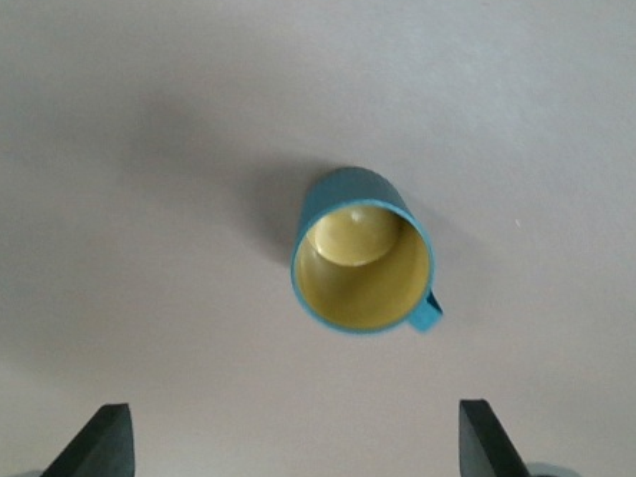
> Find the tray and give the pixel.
I'd need a view that shows the tray, and this one doesn't.
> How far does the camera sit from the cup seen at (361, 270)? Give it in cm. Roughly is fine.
about 39 cm
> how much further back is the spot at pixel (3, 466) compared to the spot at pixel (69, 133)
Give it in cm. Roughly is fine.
about 9 cm
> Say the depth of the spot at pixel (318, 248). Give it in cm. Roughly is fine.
about 40 cm
